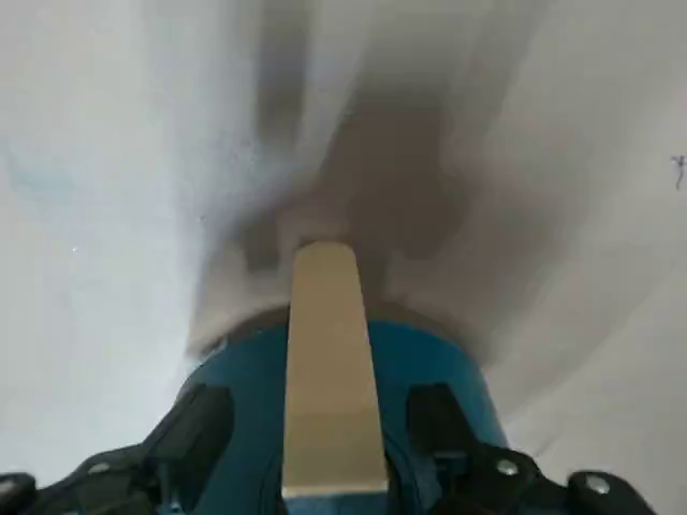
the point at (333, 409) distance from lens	14.6 centimeters
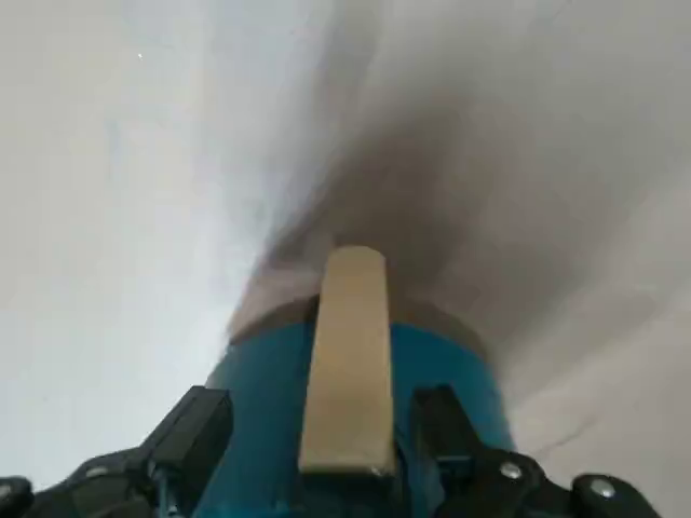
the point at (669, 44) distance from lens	18.0 centimeters
